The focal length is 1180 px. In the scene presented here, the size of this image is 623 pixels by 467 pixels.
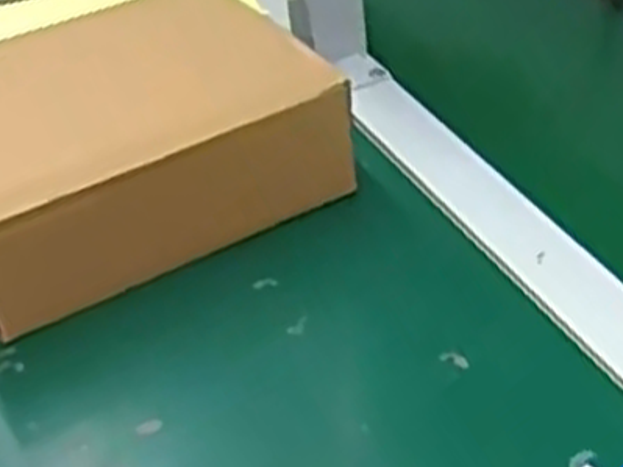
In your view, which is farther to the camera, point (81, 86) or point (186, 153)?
point (81, 86)

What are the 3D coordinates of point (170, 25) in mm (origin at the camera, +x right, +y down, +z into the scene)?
(-82, -122, 694)

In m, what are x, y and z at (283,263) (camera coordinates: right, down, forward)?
(-0.014, 0.015, 0.594)

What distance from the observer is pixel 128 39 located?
70.3 centimetres

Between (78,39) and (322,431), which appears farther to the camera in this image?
(78,39)

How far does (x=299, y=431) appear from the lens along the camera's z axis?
541mm

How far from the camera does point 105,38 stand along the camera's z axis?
0.700 m

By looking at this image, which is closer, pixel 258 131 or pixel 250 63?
pixel 258 131

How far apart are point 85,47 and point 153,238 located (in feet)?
0.540

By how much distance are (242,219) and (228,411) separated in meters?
0.108

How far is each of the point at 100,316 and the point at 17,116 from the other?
190 mm

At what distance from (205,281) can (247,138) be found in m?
0.078

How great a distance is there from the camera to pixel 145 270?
59.9 cm

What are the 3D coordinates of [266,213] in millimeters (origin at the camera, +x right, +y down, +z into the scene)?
(-23, -11, 613)

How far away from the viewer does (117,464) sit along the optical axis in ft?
1.801

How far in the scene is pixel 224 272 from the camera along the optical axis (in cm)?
60.4

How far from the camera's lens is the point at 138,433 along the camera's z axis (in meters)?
0.533

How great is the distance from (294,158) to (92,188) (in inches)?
4.17

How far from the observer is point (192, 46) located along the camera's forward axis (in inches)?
27.20

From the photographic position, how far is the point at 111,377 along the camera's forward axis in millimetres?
561

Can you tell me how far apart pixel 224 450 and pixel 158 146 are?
0.485 ft
